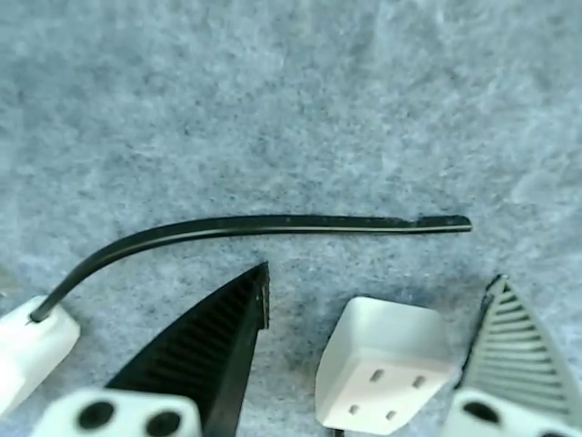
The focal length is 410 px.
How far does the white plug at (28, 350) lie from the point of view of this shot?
0.117m.
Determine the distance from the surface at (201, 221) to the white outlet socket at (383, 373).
0.065m.
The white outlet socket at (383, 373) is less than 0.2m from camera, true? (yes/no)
Yes.
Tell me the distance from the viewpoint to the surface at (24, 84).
0.096m.
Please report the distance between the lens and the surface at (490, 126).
0.096m.
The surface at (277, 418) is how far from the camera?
0.164m.
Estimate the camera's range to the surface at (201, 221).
0.113m.
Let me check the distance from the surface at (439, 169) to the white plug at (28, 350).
0.123m.
